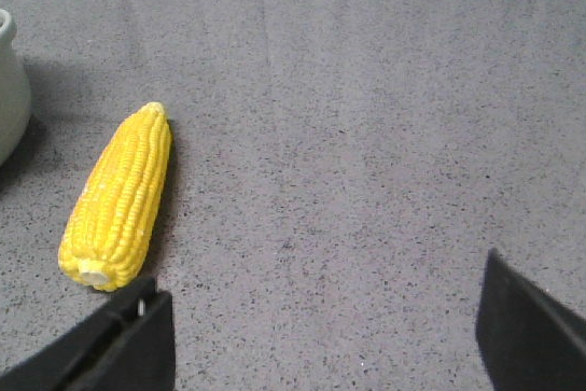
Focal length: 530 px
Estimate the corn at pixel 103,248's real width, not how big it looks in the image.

approximately 0.048 meters

